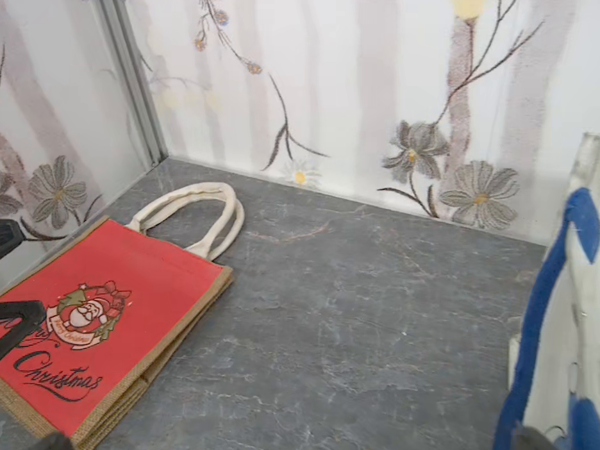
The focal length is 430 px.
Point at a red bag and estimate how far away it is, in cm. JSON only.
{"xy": [138, 265], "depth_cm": 59.8}
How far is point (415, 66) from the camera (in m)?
0.562
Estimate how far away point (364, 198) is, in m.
0.709
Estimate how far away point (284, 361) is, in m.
0.483
